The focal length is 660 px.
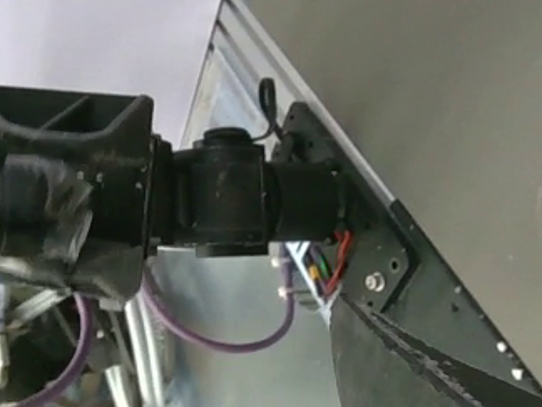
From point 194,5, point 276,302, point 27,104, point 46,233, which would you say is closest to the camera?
point 46,233

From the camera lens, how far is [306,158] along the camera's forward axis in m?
0.561

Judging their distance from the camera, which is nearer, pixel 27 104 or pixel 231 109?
pixel 27 104

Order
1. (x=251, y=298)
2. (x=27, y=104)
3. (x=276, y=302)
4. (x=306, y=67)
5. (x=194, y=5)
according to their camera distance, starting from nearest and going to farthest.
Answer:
(x=27, y=104), (x=306, y=67), (x=276, y=302), (x=251, y=298), (x=194, y=5)

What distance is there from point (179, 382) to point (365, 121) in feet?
1.604

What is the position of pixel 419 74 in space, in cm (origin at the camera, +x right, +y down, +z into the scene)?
(9.6, -8.5, 45.6)

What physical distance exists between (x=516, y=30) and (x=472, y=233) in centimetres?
11.7

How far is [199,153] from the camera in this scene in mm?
435

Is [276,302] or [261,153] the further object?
[276,302]

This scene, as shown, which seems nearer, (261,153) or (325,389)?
(261,153)

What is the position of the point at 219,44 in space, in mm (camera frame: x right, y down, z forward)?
(-58, -177, 737)

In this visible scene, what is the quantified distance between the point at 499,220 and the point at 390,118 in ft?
0.390

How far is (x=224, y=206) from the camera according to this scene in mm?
432

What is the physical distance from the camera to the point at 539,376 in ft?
1.224

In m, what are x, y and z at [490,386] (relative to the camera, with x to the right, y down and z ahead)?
(0.032, 0.027, 0.101)

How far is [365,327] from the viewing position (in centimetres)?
12.9

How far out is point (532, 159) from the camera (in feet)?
1.241

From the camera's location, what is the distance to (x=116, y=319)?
0.850 metres

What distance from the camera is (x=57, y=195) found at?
0.141 metres

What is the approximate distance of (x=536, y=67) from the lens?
377 mm

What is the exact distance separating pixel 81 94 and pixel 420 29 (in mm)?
287

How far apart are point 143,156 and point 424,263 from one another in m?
0.280

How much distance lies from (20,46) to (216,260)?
319 millimetres
